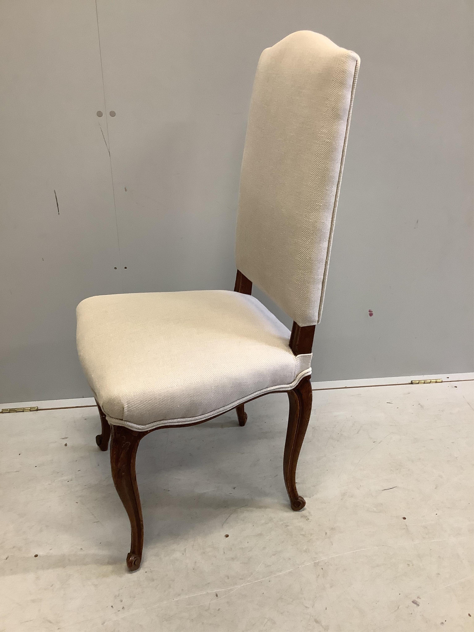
### Check whether the width of the upholstered dining chair near (270,254) is under 100 cm.
[A] Yes
[B] No
[A]

### Work out how long the upholstered dining chair near (270,254) is.
[A] 34 cm
[B] 65 cm
[C] 127 cm
[C]

### How long is the seat cushion near (182,354)?
[A] 100 cm
[B] 27 cm
[C] 193 cm
[D] 52 cm
[D]

### How far is the upholstered dining chair near (270,254) located from the cabriole front leg near (127,486)?
[A] 63 cm
[B] 32 cm
[C] 16 cm
[A]

